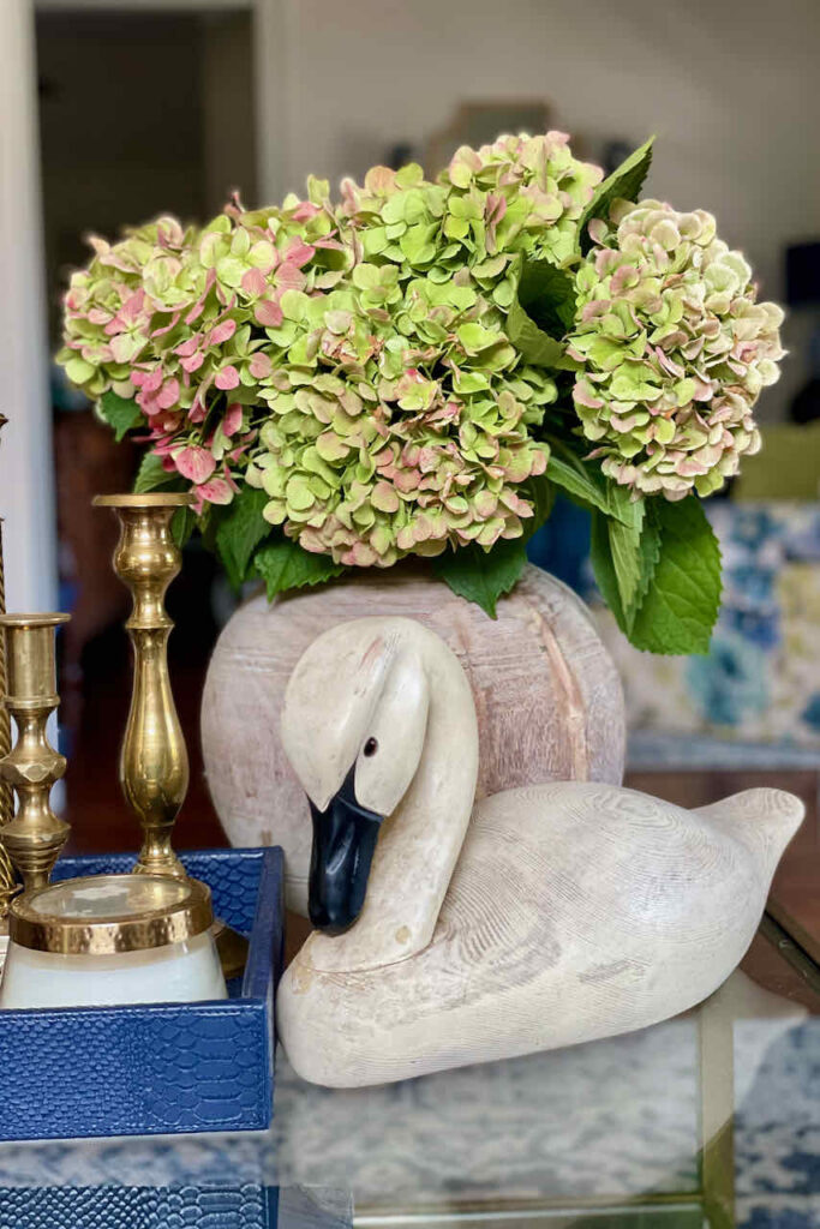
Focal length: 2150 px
<question>What is the real-world size of the hydrangea flower arrangement @ 442,373 at its longest?</question>
<answer>0.43 meters</answer>
<question>how wide is the wooden vase @ 501,665, more than 0.5 meters?</question>
<answer>no</answer>
<question>Quick question, how long is the tall brass candlestick @ 150,677?</question>
<answer>0.23 meters</answer>
